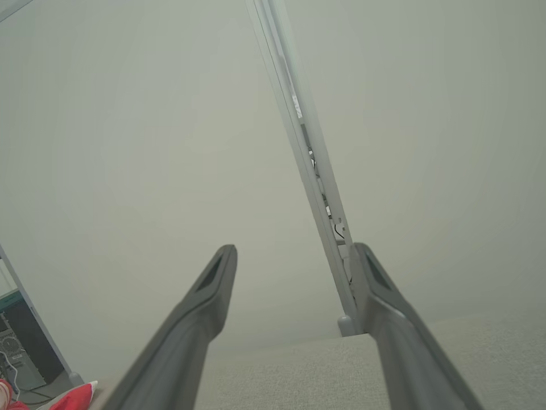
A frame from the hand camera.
more distant: the point at (522, 354) or the point at (230, 220)	The point at (230, 220)
distance from camera to the point at (489, 43)	53.2 centimeters
more distant of the point at (100, 157) / the point at (495, 343)	The point at (100, 157)
distance the point at (495, 343) to the point at (148, 69)	84.2 centimeters
